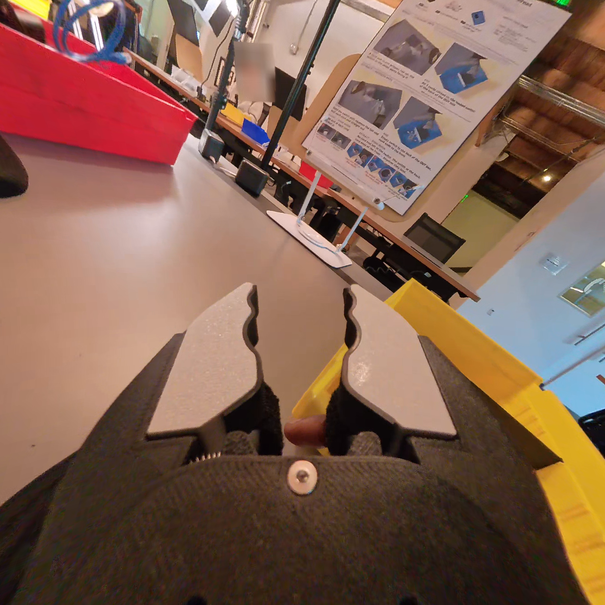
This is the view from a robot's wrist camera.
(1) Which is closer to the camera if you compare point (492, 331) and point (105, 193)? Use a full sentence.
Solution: Of point (105, 193) and point (492, 331), the one nearer the lens is point (105, 193).
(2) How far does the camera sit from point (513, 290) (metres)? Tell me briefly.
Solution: The scene depth at point (513, 290) is 3.859 m.
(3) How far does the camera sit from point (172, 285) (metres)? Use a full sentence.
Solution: The distance from the camera to point (172, 285) comes out to 0.248 m.
